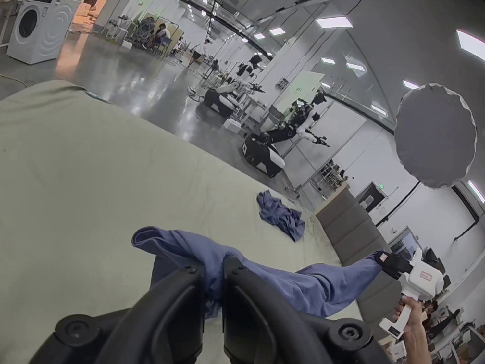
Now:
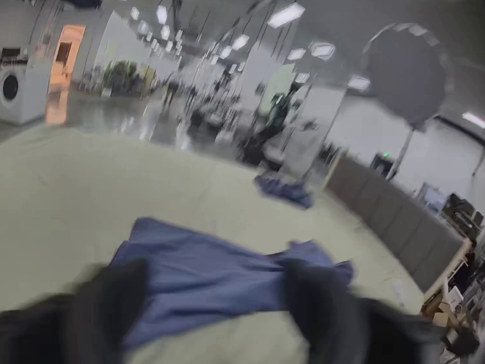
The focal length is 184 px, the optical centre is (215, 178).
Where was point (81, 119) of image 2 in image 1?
[94, 67]
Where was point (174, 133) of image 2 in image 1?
[183, 105]
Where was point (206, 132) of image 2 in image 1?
[217, 113]
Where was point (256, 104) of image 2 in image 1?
[273, 98]
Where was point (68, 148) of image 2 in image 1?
[72, 122]
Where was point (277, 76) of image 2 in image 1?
[303, 78]
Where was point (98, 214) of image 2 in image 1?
[98, 228]
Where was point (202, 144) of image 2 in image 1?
[210, 126]
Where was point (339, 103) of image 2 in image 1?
[357, 128]
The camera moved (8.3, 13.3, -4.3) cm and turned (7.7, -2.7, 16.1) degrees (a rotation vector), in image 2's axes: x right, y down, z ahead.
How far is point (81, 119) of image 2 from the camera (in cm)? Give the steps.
In image 1: (94, 67)
Lens distortion: too large to triangulate
Estimated depth ≈ 225.8 cm
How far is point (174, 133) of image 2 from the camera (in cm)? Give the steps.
In image 1: (183, 105)
Lens distortion: small
With the camera's turn undone = (183, 105) rotated by (-7.7, 2.7, -16.1) degrees = (178, 142)
Parallax in y = 142 - 133 = 9 px, too small to triangulate
Estimated depth ≈ 310.2 cm
